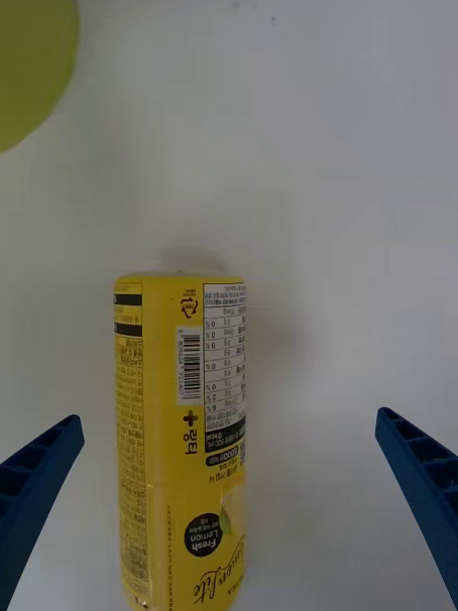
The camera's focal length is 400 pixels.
Question: Depth of point (42, 548) from the viewer (inches)? No need to be exact. Answer in JSON.
Answer: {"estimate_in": 9}

Question: So which is further, point (221, 443) or point (320, 568)? Answer in JSON.
Answer: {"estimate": "point (320, 568)"}

Question: How far into the scene is point (349, 45), counting from the camera (inches)? No need to be exact. Answer in JSON.
Answer: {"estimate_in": 9}

Question: Give the depth of point (90, 527) relative to the camera. In inches, please. No need to be exact. Answer in JSON.
Answer: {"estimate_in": 9}

